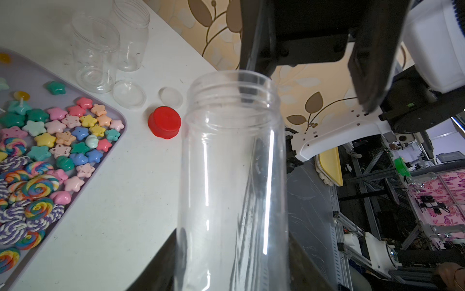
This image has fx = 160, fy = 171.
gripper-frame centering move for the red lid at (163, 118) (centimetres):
left 15.5, down 2.9
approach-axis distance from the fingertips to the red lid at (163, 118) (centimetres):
29.3
